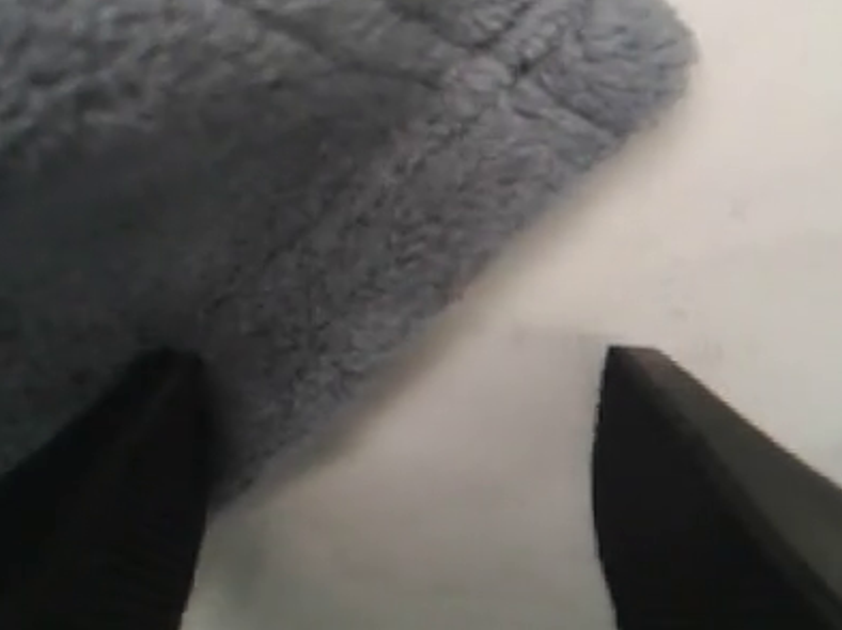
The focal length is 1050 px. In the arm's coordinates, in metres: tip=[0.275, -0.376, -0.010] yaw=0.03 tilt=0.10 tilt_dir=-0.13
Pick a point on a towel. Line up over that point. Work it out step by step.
Towel: pixel (35, 48)
Going straight down, the gripper lands at: (403, 441)
Gap right in the picture ≈ -0.033 m
Gap up in the picture ≈ 0.051 m
Picture right, in the arm's axes = (cos(yaw), sin(yaw)) = (cos(0.03), sin(0.03)) = (1.000, 0.030)
Picture up, in the arm's axes = (-sin(yaw), cos(yaw)) = (-0.030, 1.000)
Move = gap right × picture right + gap up × picture up = -0.033 × (1.000, 0.030) + 0.051 × (-0.030, 1.000) = (-0.035, 0.050) m
Target = tip + move = (0.275, -0.376) + (-0.035, 0.050) = (0.240, -0.326) m
Distance to move = √((-0.035)² + 0.050²) = 0.061 m
Lined up before moving (within 0.02 m)? 0.061 ≥ 0.02, so no
